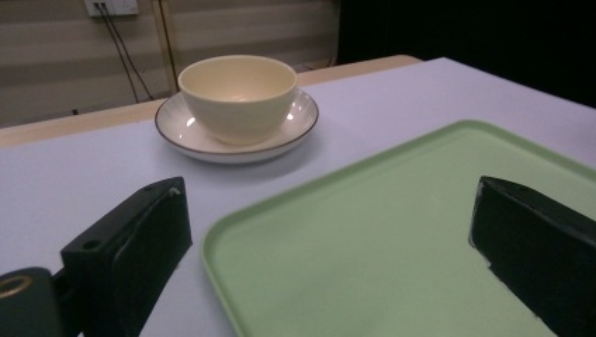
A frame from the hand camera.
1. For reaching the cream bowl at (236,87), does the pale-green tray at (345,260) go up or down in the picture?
up
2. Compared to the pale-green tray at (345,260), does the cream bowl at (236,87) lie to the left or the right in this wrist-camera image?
left
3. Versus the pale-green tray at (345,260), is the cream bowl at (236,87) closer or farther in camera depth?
farther
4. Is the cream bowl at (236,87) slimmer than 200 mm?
yes
